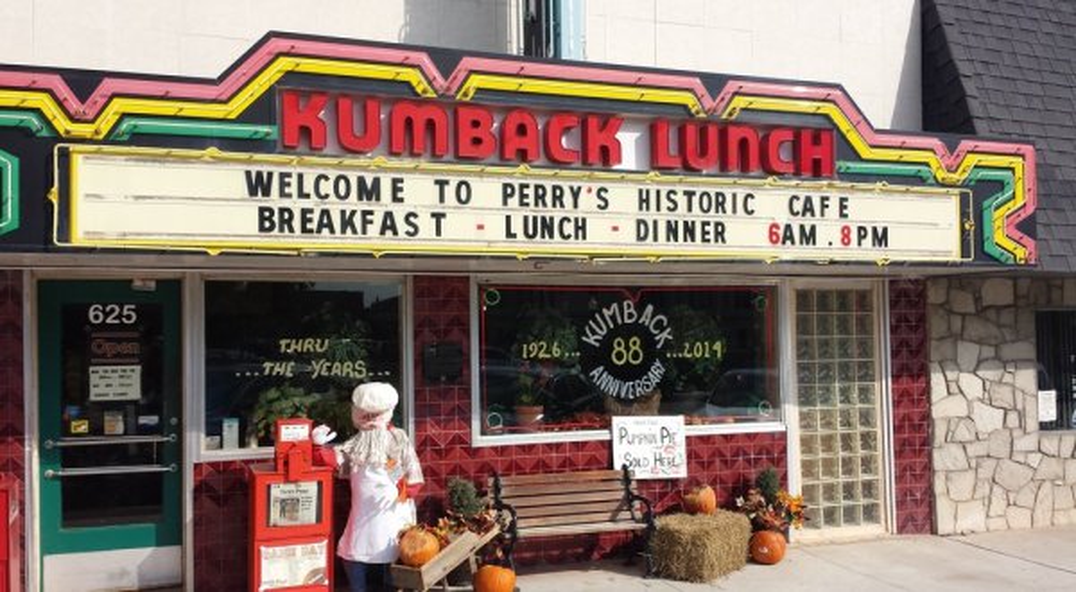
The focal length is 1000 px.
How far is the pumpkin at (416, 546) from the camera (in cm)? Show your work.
Opposite edges: (398, 546), (441, 546)
Actual size ≈ 28.7 cm
Size in pixels = 441 − 398 = 43 px
Distance from the camera = focal length × actual size ÷ size in pixels = 1000 × 28.7 ÷ 43 = 667.4 cm
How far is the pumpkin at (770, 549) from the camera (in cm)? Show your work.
Opposite edges: (749, 547), (787, 547)
Actual size ≈ 31.3 cm
Size in pixels = 787 − 749 = 38 px
Distance from the camera = focal length × actual size ÷ size in pixels = 1000 × 31.3 ÷ 38 = 823.7 cm
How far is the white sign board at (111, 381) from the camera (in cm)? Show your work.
Opposite edges: (88, 383), (141, 383)
Actual size ≈ 38.3 cm
Size in pixels = 141 − 88 = 53 px
Distance from the camera = focal length × actual size ÷ size in pixels = 1000 × 38.3 ÷ 53 = 722.6 cm
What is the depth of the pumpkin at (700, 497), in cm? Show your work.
Opposite edges: (683, 499), (717, 499)
Actual size ≈ 28.0 cm
Size in pixels = 717 − 683 = 34 px
Distance from the camera = focal length × actual size ÷ size in pixels = 1000 × 28.0 ÷ 34 = 823.5 cm
